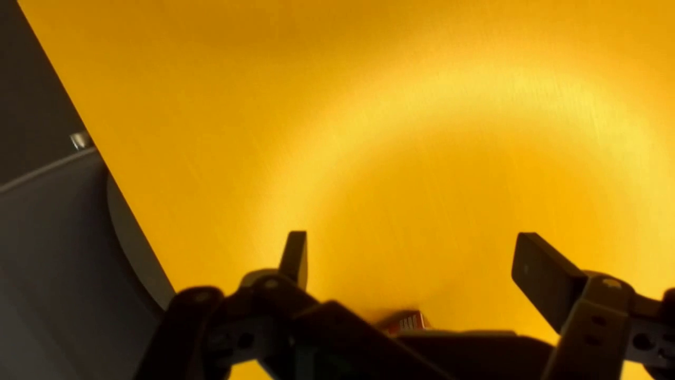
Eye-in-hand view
The additional distance from the camera to pixel (432, 46), beyond pixel (311, 310), is 367 mm.
As the crow flies, pixel (311, 310) to pixel (432, 46) is 436 mm.
The picture puts pixel (484, 233) at a depth of 556 mm.
